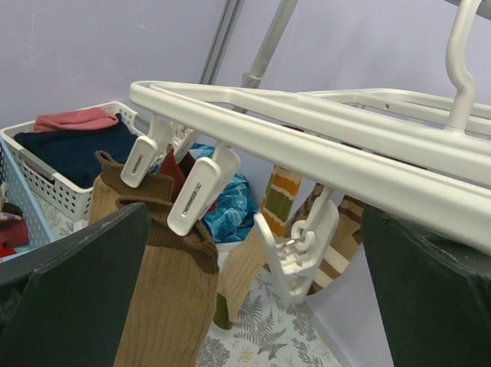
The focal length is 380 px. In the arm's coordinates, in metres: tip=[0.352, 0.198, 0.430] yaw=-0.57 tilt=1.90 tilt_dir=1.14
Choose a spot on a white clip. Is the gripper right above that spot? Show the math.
White clip: at (214, 171)
Spot straight below the gripper: (252, 209)
Offset right in the image ≈ -0.017 m
Offset up in the image ≈ 0.031 m
Image right, in the arm's axes = (cos(yaw), sin(yaw)) = (cos(-0.57), sin(-0.57)) = (0.842, -0.540)
Image up, in the arm's axes = (-sin(yaw), cos(yaw)) = (0.540, 0.842)
Move = offset right × image right + offset up × image up = -0.017 × (0.842, -0.540) + 0.031 × (0.540, 0.842) = (0.002, 0.035) m
New position = tip + move = (0.352, 0.198) + (0.002, 0.035) = (0.354, 0.233) m
Distance to move = √(0.002² + 0.035²) = 0.035 m
Lined up (within 0.02 m)? 0.035 ≥ 0.02, so no
